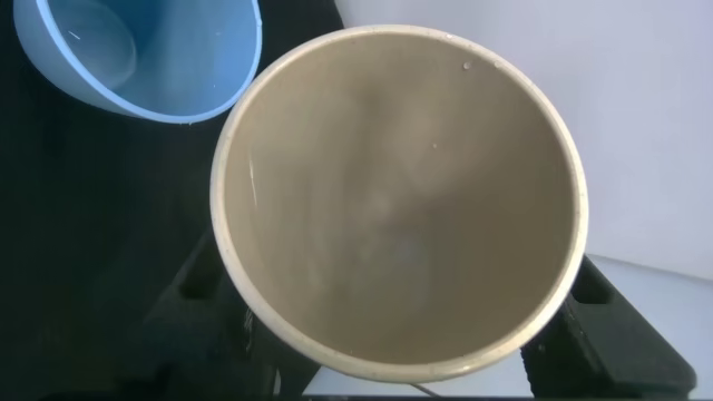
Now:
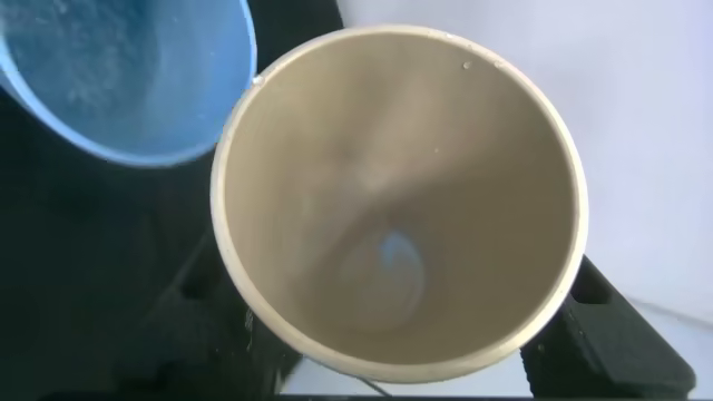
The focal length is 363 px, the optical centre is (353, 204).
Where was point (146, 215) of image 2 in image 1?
[168, 201]
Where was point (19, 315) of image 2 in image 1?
[57, 293]
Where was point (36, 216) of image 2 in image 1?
[69, 198]
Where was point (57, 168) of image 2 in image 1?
[86, 154]
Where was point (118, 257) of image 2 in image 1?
[144, 241]
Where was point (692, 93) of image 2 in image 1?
[696, 47]
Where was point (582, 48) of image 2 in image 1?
[577, 16]
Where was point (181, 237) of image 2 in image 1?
[202, 223]
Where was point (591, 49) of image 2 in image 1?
[586, 16]
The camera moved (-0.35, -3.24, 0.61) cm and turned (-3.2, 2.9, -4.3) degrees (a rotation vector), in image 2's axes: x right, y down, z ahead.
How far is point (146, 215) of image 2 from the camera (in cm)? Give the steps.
Match in image 1: (168, 201)
Lens distortion: small
Without the rotation = (168, 201) rotated by (3.2, -2.9, 4.3) degrees = (145, 165)
Disparity in y = 165 − 215 = -50 px
Pixels from centre = 165 − 204 = -39 px
Depth = (focal length × move down − pixels from centre × move ahead) / disparity = (363 × (-3.24) − (-39) × 0.61) / (-50) = (-1176.12 − (-23.79)) / (-50) = -1152.33 / (-50) = 23.0 cm
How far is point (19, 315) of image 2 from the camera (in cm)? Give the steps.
Match in image 1: (57, 293)
Lens distortion: small
Without the rotation = (57, 293) rotated by (3.2, -2.9, 4.3) degrees = (23, 251)
Disparity in y = 251 − 315 = -64 px
Pixels from centre = 251 − 204 = 47 px
Depth = (focal length × move down − pixels from centre × move ahead) / disparity = (363 × (-3.24) − 47 × 0.61) / (-64) = (-1176.12 − 28.67) / (-64) = -1204.79 / (-64) = 18.8 cm
